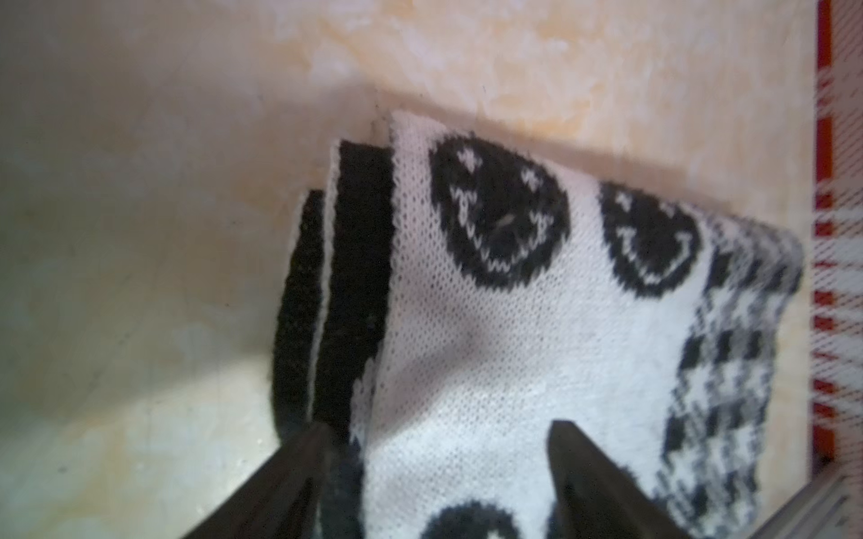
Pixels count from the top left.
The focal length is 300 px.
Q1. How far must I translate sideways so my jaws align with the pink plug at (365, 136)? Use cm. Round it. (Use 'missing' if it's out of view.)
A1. missing

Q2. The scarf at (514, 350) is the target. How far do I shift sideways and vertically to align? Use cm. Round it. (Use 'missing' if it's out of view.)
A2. right: 3 centimetres, then up: 0 centimetres

